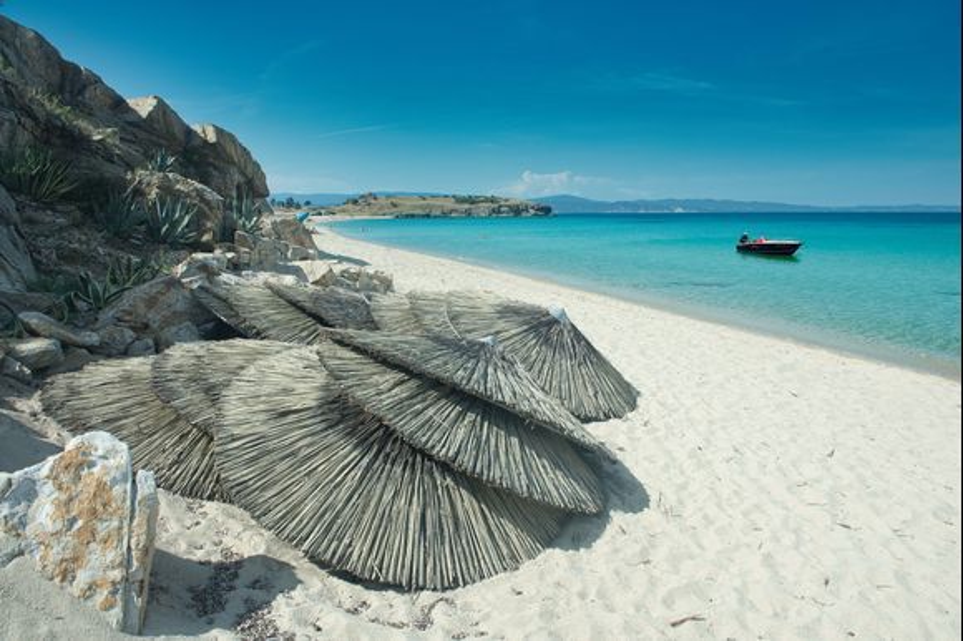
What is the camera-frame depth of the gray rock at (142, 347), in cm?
494.9
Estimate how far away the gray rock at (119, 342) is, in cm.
487.9
